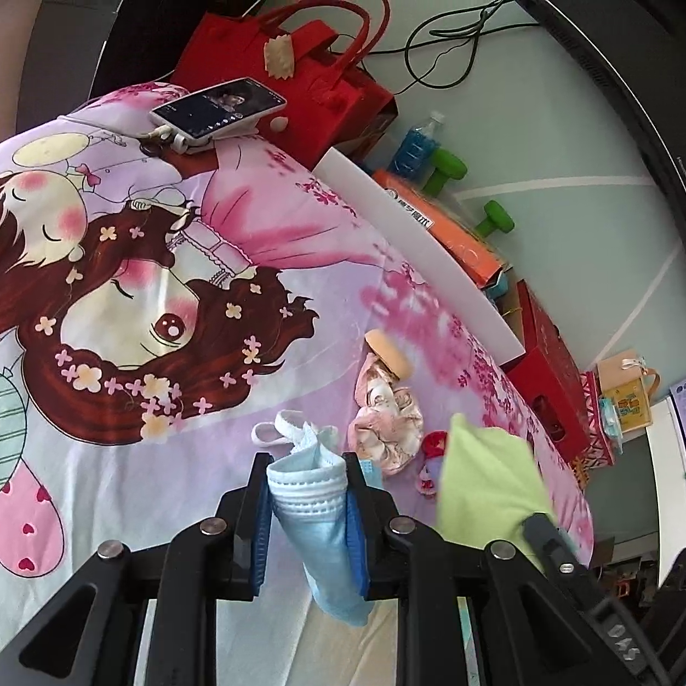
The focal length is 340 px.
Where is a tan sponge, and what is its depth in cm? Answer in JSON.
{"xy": [390, 351], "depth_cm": 25.4}
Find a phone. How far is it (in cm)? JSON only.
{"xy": [219, 107], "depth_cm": 27.0}
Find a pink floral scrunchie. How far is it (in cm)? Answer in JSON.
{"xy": [386, 425], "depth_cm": 23.0}
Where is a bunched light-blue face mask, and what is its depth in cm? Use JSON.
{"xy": [312, 496], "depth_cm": 9.5}
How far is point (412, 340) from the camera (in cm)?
32.8
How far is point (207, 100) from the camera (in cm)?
26.7
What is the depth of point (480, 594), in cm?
6.2
